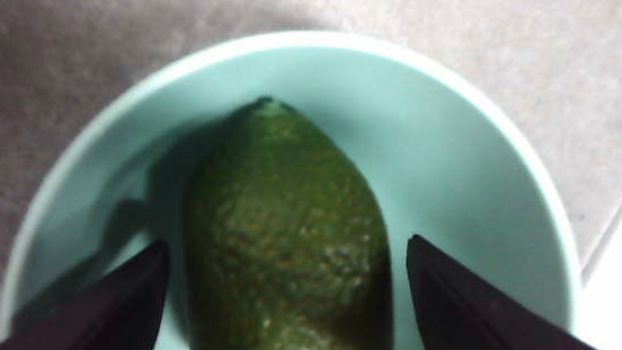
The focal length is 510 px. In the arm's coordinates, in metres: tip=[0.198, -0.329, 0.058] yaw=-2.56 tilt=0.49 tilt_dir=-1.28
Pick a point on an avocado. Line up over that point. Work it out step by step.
Avocado: at (287, 247)
Going straight down, the gripper lands at: (294, 252)
Offset right in the image ≈ -0.004 m
Offset up in the image ≈ 0.004 m
Image right, in the arm's axes = (cos(yaw), sin(yaw)) = (cos(-2.56), sin(-2.56)) = (-0.836, -0.549)
Image up, in the arm's axes = (-sin(yaw), cos(yaw)) = (0.549, -0.836)
Move = offset right × image right + offset up × image up = -0.004 × (-0.836, -0.549) + 0.004 × (0.549, -0.836) = (0.006, -0.001) m
Target = tip + move = (0.198, -0.329) + (0.006, -0.001) = (0.204, -0.330) m
Distance to move = √(0.006² + (-0.001)²) = 0.006 m
Already lined up (within 0.02 m)? 0.006 < 0.02, so yes
